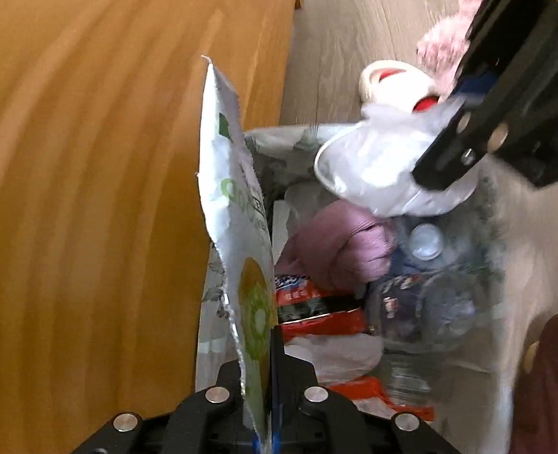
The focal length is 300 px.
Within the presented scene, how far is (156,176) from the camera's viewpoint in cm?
12.5

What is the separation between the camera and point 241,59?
0.710 ft

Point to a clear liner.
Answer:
[496, 228]

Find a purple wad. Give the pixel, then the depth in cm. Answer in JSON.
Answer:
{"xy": [344, 243], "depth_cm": 20.3}

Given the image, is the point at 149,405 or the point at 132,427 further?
the point at 149,405

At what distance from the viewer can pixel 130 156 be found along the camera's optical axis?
0.350 ft

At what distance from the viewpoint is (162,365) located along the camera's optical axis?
0.416 ft

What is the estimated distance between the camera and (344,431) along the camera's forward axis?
58 millimetres

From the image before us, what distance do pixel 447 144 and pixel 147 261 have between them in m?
0.135

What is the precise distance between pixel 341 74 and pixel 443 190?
17.05 inches

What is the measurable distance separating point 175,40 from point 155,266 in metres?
0.117

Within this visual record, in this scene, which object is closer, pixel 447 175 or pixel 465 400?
pixel 447 175

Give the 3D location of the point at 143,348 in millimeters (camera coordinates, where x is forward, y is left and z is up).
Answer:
(114, 61, -53)

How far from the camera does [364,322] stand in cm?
22.2

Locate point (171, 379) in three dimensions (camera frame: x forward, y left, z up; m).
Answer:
(0.134, 0.057, -0.079)

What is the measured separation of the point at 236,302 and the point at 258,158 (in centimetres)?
16.2

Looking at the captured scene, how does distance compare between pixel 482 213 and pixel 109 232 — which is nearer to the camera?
pixel 109 232

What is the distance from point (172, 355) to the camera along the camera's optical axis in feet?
0.447

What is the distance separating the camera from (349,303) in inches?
8.74
